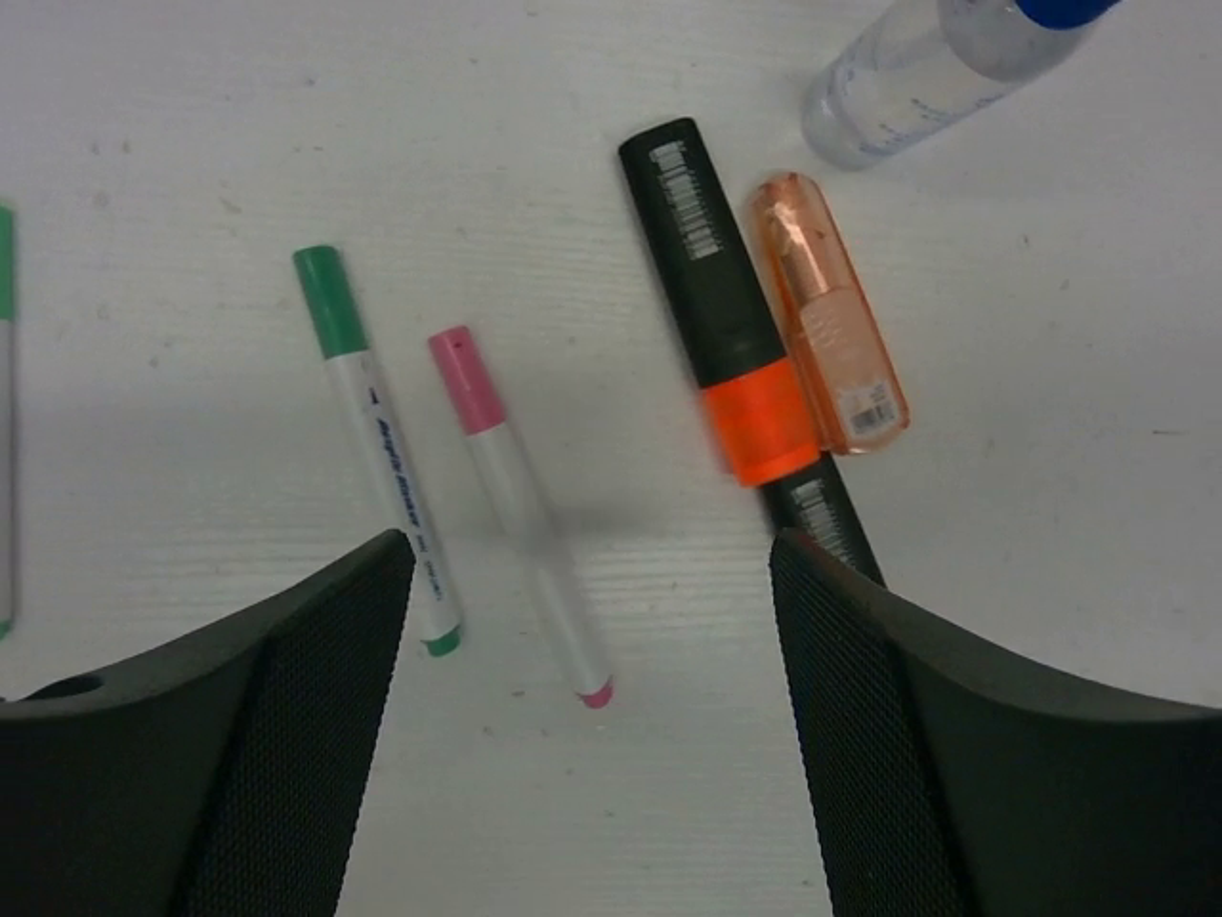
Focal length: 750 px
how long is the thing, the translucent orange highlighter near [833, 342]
3.3 in
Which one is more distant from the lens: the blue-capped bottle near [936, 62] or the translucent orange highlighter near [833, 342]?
the translucent orange highlighter
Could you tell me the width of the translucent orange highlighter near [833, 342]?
1.0 in
